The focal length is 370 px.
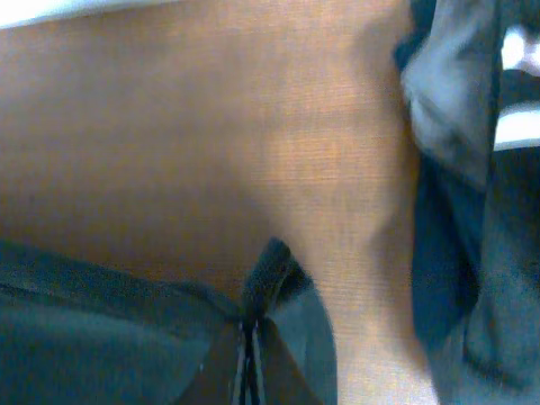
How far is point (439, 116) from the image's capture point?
0.603 feet

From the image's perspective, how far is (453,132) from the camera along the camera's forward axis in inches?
7.07

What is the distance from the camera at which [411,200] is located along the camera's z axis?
0.221 m

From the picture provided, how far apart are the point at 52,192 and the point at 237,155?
14.8 centimetres

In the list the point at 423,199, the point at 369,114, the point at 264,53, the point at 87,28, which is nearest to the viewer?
the point at 423,199

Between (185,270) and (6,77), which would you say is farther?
(6,77)

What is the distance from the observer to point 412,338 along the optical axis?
0.208m

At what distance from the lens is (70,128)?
0.274 metres

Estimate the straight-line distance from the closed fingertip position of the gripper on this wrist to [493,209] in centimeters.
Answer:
11.7

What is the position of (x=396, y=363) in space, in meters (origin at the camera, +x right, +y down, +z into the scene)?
(0.070, 0.090, 0.207)

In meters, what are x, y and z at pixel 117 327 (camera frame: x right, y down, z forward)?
(-0.097, 0.080, 0.226)

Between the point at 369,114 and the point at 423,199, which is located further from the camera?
the point at 369,114

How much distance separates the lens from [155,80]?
0.267m

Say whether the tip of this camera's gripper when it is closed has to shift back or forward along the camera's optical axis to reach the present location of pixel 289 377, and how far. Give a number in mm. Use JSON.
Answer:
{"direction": "back", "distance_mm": 32}

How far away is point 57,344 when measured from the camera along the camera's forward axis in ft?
0.774

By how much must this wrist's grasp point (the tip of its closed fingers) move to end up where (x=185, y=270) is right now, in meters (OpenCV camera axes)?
(-0.050, 0.010, 0.144)

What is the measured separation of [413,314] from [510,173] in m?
0.095

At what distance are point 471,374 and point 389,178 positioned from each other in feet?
0.373

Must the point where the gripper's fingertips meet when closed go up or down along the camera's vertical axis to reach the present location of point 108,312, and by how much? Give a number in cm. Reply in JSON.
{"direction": "down", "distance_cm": 3.6}

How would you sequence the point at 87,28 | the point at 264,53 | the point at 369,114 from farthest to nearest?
1. the point at 87,28
2. the point at 264,53
3. the point at 369,114

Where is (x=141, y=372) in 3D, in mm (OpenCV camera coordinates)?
(-81, 108, 225)

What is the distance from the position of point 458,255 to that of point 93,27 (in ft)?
1.006

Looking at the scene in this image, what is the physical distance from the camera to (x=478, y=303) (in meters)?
0.152

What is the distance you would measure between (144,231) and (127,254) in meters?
0.020

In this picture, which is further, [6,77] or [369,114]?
[6,77]

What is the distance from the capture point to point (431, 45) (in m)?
0.187

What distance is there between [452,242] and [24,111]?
0.322 meters
